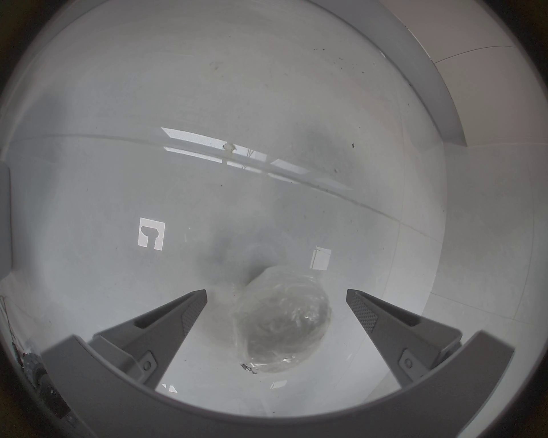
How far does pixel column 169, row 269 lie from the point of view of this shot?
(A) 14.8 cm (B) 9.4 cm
B
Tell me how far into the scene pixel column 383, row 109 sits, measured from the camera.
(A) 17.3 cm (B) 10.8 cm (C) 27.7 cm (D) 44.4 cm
A
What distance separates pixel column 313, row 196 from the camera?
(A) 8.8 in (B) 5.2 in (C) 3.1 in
B
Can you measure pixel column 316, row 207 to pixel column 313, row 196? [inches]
0.4 in
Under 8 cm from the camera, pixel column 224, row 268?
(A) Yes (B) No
B
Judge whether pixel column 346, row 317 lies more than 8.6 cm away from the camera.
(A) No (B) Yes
B
